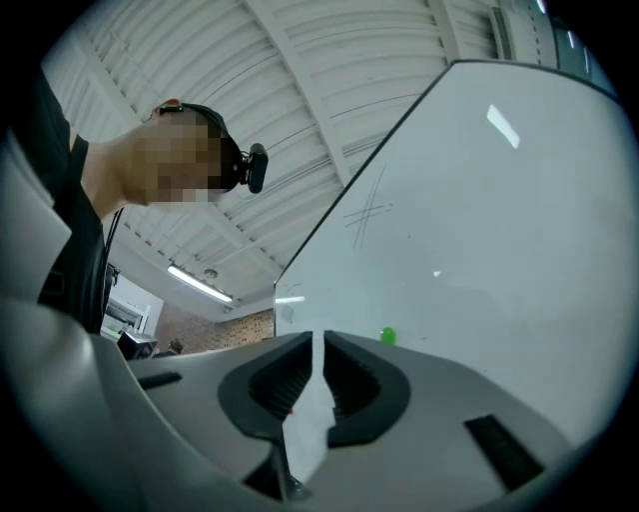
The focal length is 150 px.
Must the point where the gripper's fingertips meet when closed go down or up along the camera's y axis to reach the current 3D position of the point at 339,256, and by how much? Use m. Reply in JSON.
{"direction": "up", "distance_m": 0.046}

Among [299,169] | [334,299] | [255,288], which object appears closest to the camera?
[334,299]

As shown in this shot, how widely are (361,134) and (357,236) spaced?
1430 mm

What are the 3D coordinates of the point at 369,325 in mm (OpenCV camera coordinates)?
(96, 136, 264)

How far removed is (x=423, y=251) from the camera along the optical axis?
0.220 metres

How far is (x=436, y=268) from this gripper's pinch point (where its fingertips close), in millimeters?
209

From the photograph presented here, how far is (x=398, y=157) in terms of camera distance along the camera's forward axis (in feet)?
0.997

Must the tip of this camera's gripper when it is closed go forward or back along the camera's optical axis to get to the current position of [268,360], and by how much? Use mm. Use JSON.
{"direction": "back", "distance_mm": 39}

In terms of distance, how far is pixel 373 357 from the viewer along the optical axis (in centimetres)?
6.8

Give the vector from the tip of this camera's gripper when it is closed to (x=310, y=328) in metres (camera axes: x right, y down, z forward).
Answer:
(-0.021, 0.165, 0.308)

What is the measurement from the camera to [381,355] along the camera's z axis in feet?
0.226

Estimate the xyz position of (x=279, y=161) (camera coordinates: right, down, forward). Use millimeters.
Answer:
(-386, -879, 1286)

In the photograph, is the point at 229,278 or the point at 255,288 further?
the point at 255,288

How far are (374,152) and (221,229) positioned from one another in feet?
5.669

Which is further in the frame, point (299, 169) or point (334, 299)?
point (299, 169)

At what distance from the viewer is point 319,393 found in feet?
0.993

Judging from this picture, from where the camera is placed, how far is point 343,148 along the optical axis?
129.3 cm

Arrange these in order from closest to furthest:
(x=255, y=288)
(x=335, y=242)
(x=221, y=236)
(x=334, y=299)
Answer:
(x=334, y=299), (x=335, y=242), (x=221, y=236), (x=255, y=288)

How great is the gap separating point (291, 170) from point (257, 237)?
0.980 metres

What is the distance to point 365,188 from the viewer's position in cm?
37.7

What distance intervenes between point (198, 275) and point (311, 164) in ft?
8.303

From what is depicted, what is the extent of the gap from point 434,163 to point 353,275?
29.0cm

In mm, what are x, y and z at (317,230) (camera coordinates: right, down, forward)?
(-9, -84, 541)

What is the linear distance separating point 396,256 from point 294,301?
407 mm

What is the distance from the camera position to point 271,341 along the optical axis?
0.094 metres

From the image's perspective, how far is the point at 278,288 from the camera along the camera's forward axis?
27.94 inches
